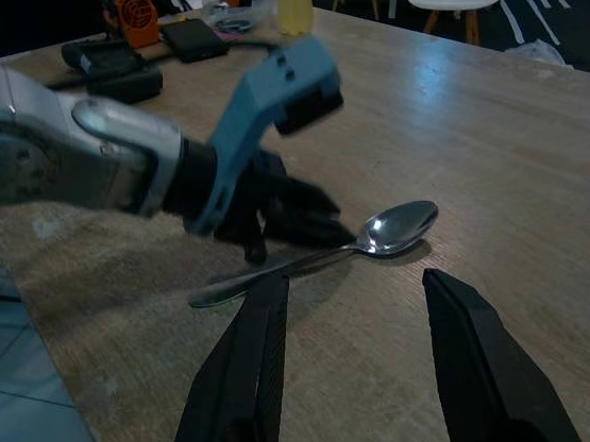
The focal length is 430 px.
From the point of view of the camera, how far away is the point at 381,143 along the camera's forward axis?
0.42m

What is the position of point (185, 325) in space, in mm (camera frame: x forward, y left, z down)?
(274, 69, 66)

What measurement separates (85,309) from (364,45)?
1.712 feet

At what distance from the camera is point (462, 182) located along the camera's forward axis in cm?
36.4

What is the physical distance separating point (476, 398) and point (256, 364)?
1.51 inches

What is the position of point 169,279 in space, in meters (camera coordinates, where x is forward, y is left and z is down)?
(0.305, 0.088, 0.041)

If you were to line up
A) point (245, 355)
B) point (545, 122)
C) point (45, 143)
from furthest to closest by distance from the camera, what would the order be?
point (545, 122) > point (45, 143) > point (245, 355)

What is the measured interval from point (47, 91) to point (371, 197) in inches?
9.29

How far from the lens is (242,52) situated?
0.65 metres

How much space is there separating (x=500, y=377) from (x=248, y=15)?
2.500 ft

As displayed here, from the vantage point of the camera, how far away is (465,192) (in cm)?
35.3

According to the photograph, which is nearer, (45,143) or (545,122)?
(45,143)

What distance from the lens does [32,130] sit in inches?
7.91

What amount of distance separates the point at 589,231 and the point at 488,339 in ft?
0.97

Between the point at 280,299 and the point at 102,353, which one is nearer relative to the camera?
the point at 280,299

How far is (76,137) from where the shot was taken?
8.45 inches

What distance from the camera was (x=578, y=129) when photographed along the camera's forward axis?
0.41m

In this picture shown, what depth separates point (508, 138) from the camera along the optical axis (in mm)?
410

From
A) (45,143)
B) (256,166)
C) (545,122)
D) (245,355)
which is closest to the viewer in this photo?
(245,355)

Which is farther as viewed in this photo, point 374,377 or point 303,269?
point 303,269

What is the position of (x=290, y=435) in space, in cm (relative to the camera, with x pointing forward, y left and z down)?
(21.7, 0.2, 10.9)

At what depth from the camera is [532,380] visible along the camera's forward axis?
6.9 cm

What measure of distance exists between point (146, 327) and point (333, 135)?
0.26 meters
